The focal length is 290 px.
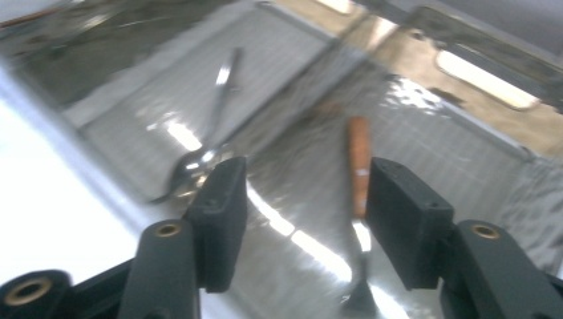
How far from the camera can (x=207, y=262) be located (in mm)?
71

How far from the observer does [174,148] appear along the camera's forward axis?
0.252 metres

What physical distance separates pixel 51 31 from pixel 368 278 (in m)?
0.406

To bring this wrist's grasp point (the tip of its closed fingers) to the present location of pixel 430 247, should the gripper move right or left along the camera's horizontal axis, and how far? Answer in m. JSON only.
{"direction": "right", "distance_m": 0.028}

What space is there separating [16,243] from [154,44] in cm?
21.9

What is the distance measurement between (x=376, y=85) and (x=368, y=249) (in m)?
0.164

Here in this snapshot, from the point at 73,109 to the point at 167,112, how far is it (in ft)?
0.295

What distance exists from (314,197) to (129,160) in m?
0.159

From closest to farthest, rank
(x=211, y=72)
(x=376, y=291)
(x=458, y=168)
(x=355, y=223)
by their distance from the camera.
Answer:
1. (x=376, y=291)
2. (x=355, y=223)
3. (x=458, y=168)
4. (x=211, y=72)

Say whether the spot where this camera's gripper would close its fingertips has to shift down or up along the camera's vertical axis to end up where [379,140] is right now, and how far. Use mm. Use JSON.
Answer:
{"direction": "up", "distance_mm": 24}

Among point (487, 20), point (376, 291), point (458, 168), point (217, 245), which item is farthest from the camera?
point (487, 20)

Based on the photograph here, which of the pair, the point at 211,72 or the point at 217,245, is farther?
the point at 211,72

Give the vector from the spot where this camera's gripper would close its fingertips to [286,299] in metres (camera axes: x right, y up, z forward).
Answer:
(-0.005, -0.090, 0.086)

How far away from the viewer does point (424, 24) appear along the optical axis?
25.0cm

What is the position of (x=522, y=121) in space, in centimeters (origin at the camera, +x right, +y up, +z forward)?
(20.8, 3.3, 24.7)

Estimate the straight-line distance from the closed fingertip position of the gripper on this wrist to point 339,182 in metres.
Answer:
0.135

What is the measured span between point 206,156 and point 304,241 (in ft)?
0.358

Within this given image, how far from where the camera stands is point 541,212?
0.605 ft

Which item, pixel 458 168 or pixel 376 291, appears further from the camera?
pixel 458 168

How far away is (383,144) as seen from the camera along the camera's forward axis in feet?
0.855

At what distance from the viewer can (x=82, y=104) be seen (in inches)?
10.78

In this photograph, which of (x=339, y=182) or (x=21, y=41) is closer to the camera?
(x=339, y=182)

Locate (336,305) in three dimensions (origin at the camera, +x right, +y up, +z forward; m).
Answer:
(0.038, -0.100, 0.197)

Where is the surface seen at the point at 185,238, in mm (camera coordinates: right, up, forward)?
(-21, -17, 64)

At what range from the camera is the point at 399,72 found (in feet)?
0.974

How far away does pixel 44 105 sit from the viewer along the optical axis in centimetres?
27.2

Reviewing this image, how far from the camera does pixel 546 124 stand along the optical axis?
0.235m
